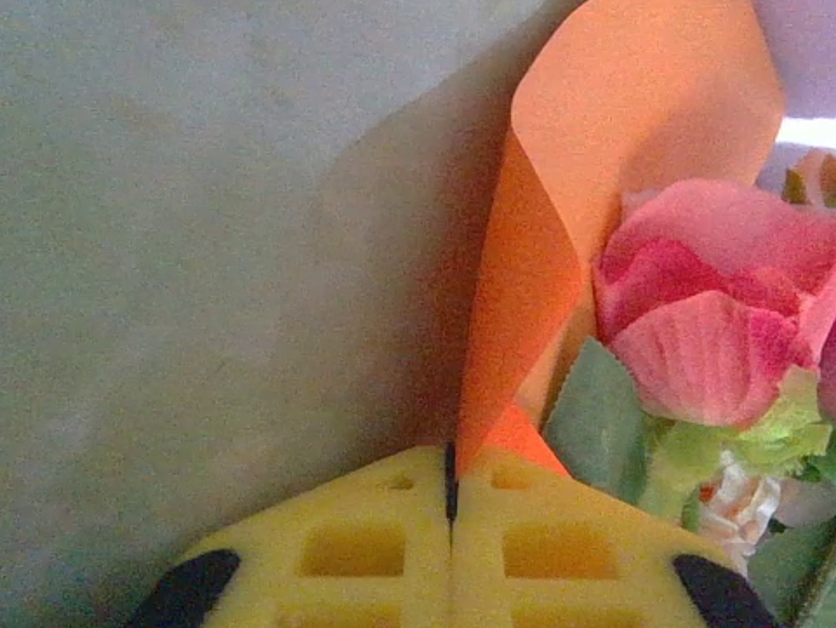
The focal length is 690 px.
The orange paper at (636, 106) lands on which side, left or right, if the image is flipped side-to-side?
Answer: left
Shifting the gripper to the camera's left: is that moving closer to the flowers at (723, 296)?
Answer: no
